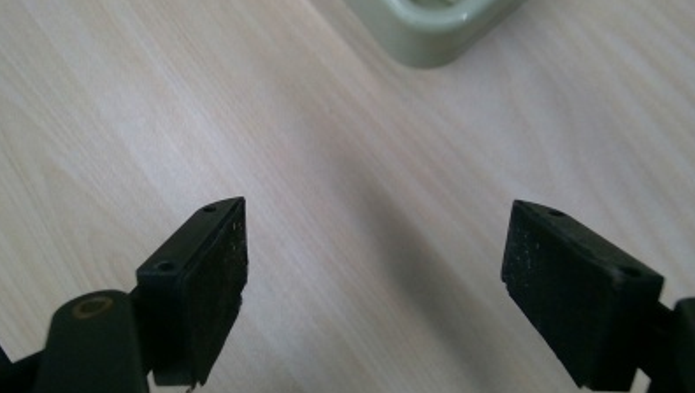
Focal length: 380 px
* **the spot at pixel (622, 183) depth:** 6.0 inches
* **camera range to the spot at pixel (137, 148):** 6.6 inches
* **line length the spot at pixel (441, 246) to the spot at pixel (137, 148):** 5.5 inches
* **camera range to the spot at pixel (272, 264):** 6.5 inches
